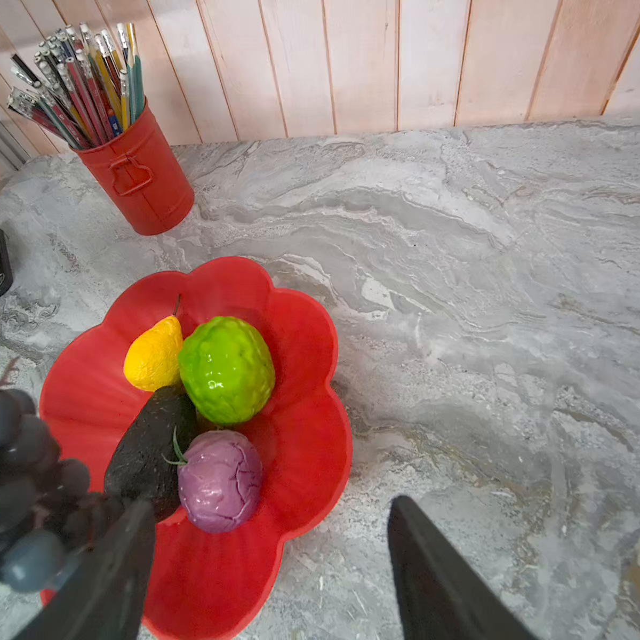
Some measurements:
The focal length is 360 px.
Operator: Compared with the left side of the image, does the right side show less or more of the avocado?
(A) less (B) more
Robot: A
Operator: Reading the photo as a north-up map, which of the avocado or the green ball would you reach first when walking in from its southern edge?
(A) the green ball (B) the avocado
Robot: B
Operator: Which side, left or right, should the arm veer to deliberately nudge the avocado?
(A) left (B) right
Robot: A
